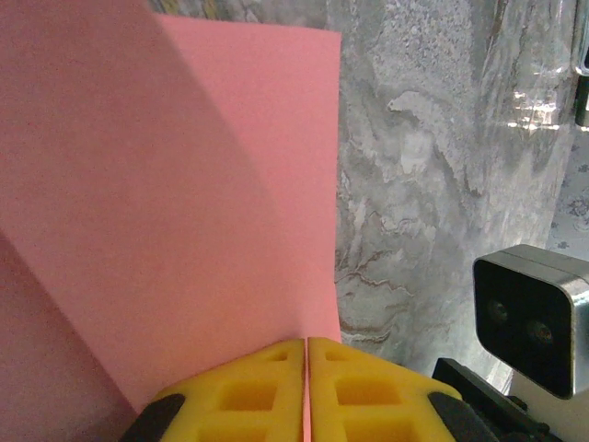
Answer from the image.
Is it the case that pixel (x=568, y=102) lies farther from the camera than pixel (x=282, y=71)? yes
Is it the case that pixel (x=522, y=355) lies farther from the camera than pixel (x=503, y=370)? no
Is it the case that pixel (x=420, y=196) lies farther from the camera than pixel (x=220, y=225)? yes
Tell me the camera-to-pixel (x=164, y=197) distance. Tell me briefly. 5.4 centimetres.
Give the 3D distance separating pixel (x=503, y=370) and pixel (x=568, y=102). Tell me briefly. ~31.6 centimetres
